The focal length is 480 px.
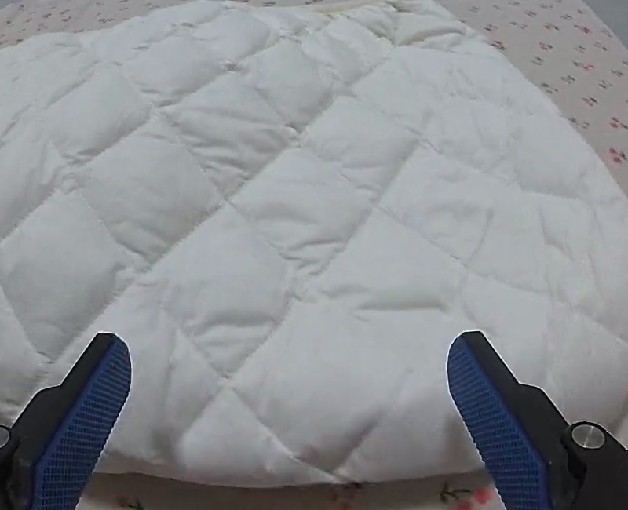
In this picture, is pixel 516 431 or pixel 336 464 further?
pixel 336 464

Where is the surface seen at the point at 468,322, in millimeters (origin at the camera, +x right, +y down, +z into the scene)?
(52, 24, 158)

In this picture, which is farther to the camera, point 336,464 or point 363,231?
point 363,231

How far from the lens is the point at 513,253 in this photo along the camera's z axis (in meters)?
0.171

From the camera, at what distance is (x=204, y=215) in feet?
0.607

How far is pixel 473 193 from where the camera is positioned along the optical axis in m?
0.191

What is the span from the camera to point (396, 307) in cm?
16.4

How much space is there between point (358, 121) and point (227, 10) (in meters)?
0.117

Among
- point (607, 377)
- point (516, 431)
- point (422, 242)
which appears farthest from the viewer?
point (422, 242)

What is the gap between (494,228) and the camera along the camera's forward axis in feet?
0.588

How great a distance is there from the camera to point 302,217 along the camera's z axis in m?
0.186

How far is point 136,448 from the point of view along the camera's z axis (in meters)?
0.146

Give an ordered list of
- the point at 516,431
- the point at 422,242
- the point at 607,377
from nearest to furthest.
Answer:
the point at 516,431
the point at 607,377
the point at 422,242

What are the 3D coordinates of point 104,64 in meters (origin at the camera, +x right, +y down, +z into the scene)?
(-0.110, -0.098, 0.222)

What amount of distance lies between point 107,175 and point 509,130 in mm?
181

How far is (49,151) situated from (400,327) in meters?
0.164

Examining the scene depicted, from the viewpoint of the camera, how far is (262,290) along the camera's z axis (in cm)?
16.8

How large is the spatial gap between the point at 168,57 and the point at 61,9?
428 mm

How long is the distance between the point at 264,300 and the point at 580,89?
0.940 feet

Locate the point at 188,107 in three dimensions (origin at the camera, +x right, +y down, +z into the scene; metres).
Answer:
(-0.057, -0.067, 0.207)

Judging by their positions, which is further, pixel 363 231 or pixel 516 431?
pixel 363 231

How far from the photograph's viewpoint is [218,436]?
146 millimetres

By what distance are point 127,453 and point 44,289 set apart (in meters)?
0.069
